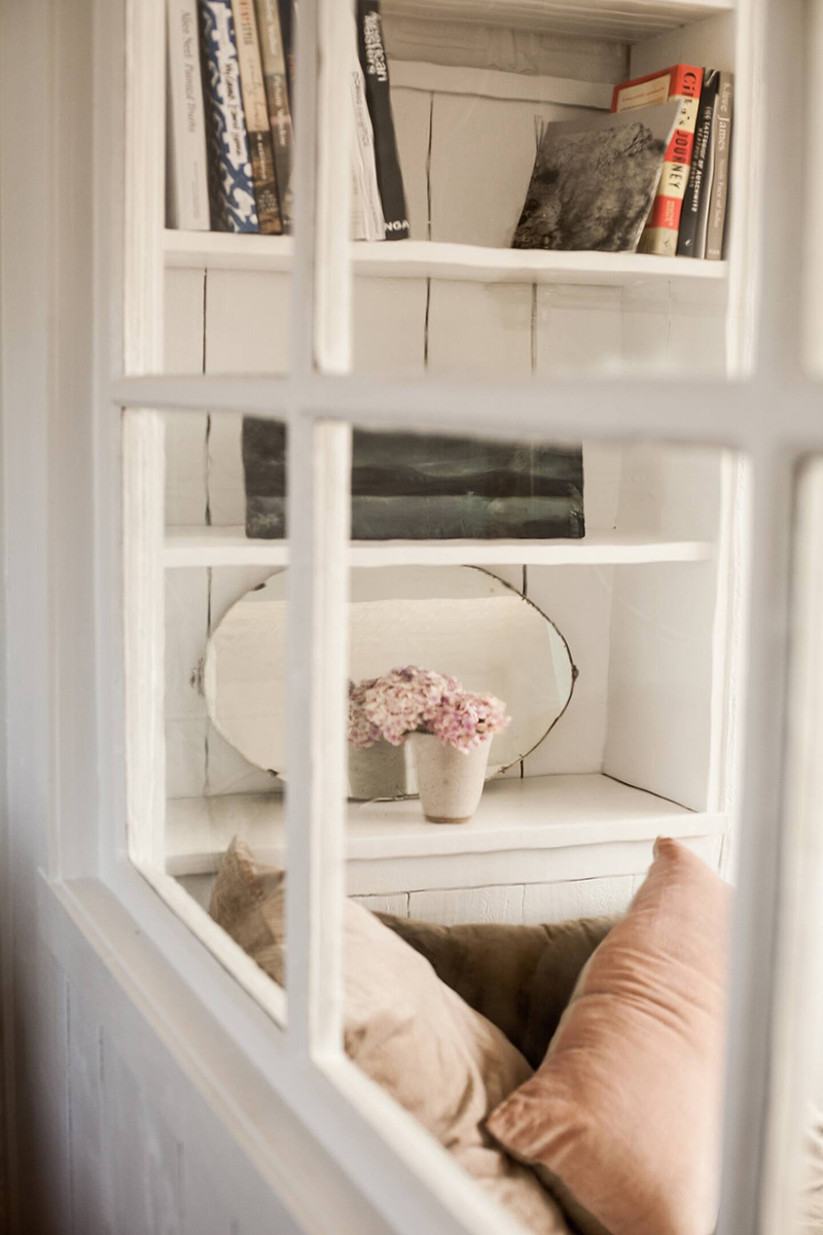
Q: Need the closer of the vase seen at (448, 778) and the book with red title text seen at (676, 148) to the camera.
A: the book with red title text
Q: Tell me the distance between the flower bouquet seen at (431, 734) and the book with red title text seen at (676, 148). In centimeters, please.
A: 72.0 cm
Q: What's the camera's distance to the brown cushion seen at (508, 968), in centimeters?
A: 200.7 cm
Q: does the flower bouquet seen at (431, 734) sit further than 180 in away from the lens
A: no
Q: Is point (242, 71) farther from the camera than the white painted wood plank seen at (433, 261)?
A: yes
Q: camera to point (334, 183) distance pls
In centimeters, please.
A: 216.4 cm
